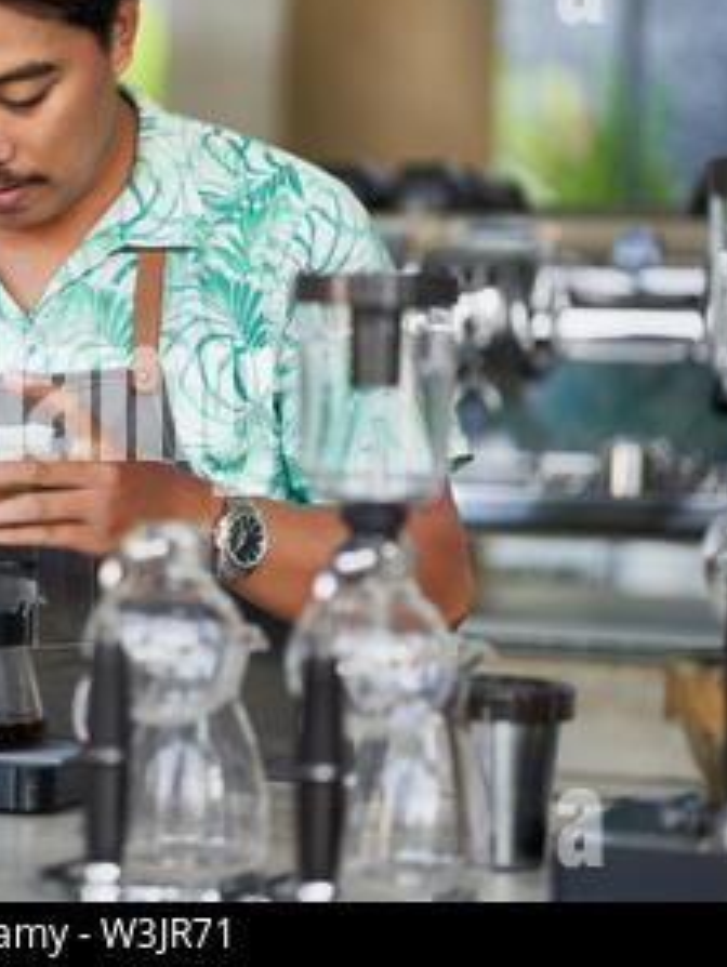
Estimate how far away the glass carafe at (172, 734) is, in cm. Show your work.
Edge pixels: (162, 522), (196, 899)
Real size ≈ 20.8 cm
Size in pixels = √((196 - 162)² + (899 - 522)²) = 379 px
Focal length ≈ 3550 px
Depth = focal length × real size / size in pixels = 3550 × 20.8 / 379 = 194.8 cm
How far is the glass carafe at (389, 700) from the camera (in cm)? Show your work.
Edge pixels: (367, 541), (383, 899)
Real size ≈ 19.7 cm
Size in pixels = √((383 - 367)² + (899 - 541)²) = 358 px
Depth = focal length × real size / size in pixels = 3550 × 19.7 / 358 = 195.3 cm
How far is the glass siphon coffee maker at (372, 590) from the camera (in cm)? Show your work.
Edge pixels: (372, 271), (380, 902)
Real size ≈ 34.4 cm
Size in pixels = √((380 - 372)² + (902 - 271)²) = 631 px
Depth = focal length × real size / size in pixels = 3550 × 34.4 / 631 = 193.5 cm
